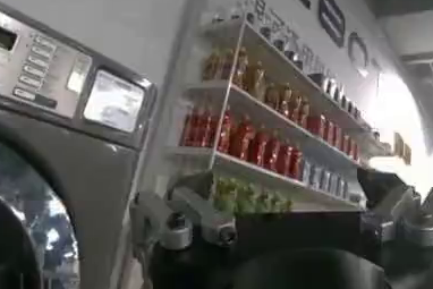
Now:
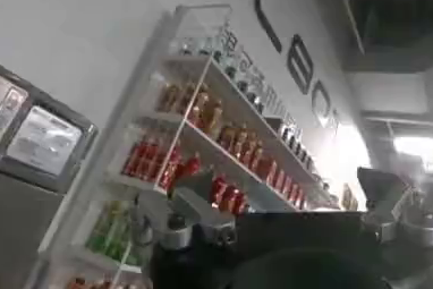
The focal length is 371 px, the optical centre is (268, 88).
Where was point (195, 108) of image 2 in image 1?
[238, 72]
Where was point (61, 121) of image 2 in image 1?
[125, 83]
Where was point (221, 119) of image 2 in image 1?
[264, 81]
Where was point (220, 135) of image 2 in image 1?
[265, 96]
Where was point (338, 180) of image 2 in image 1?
[388, 129]
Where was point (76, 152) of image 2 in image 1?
[143, 110]
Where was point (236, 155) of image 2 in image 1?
[284, 113]
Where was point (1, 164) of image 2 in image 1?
[83, 126]
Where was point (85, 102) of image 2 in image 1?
hidden
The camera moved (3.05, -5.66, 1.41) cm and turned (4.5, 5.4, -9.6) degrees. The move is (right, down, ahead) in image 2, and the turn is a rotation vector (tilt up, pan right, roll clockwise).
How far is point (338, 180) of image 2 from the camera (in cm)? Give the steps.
In image 1: (388, 129)
Lens distortion: small
Without the rotation = (388, 129) rotated by (-4.5, -5.4, 9.6) degrees = (341, 174)
Disparity in y = 174 - 180 = -6 px, too small to triangulate
Depth by eye: about 308.0 cm
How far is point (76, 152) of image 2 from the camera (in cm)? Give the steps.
In image 1: (143, 110)
Lens distortion: small
Without the rotation = (143, 110) rotated by (-4.5, -5.4, 9.6) degrees = (97, 116)
Disparity in y = 116 - 152 = -36 px
Pixels from centre = 116 - 88 = 28 px
Depth = (focal length * move down - pixels from centre * move ahead) / disparity = (371 * (-5.66) - 28 * 1.41) / (-36) = (-2099.86 - 39.48) / (-36) = -2139.34 / (-36) = 59.4 cm
